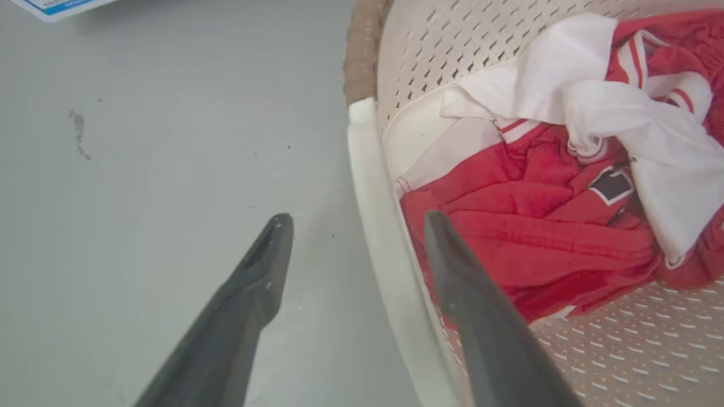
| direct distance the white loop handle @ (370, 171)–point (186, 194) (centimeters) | 21.6 |
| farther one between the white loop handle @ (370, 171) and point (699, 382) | point (699, 382) |
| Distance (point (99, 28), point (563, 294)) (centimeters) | 42.5 |
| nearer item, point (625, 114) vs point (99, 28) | point (625, 114) |
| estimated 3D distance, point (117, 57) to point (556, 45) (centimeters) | 35.1 |
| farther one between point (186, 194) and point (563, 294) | point (186, 194) |
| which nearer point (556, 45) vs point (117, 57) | point (556, 45) |
